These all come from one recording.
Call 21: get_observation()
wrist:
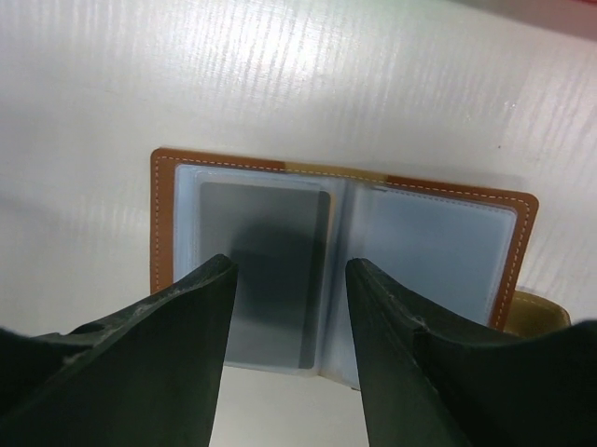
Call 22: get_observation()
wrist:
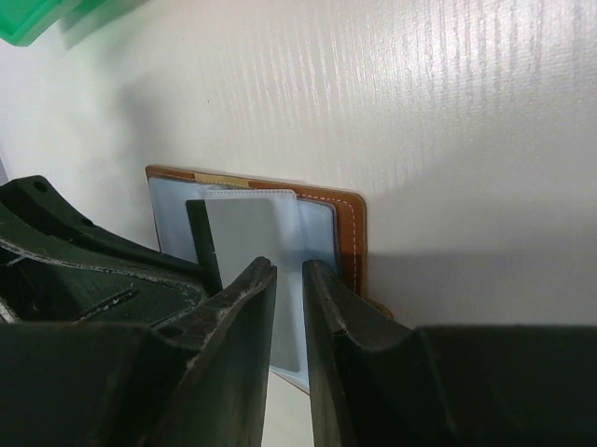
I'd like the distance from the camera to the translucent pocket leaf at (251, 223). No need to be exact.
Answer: 17 cm
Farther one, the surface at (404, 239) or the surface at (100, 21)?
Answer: The surface at (100, 21)
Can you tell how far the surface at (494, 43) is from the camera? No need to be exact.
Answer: 9 cm
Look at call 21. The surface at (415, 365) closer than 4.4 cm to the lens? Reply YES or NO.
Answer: NO
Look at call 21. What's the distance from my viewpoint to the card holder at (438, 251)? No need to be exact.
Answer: 15 cm
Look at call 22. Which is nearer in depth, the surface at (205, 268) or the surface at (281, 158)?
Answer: The surface at (281, 158)
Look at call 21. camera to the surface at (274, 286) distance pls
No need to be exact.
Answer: 16 cm
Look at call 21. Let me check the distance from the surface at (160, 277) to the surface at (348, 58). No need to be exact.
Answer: 13 cm
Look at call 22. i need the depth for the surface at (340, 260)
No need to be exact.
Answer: 14 cm
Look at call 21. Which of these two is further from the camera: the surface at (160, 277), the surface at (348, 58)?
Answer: The surface at (160, 277)
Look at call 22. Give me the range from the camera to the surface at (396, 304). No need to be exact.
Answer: 13 cm
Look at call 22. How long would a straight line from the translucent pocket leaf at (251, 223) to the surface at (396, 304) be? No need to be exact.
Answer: 7 cm
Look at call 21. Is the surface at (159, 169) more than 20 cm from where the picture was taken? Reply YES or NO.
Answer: NO
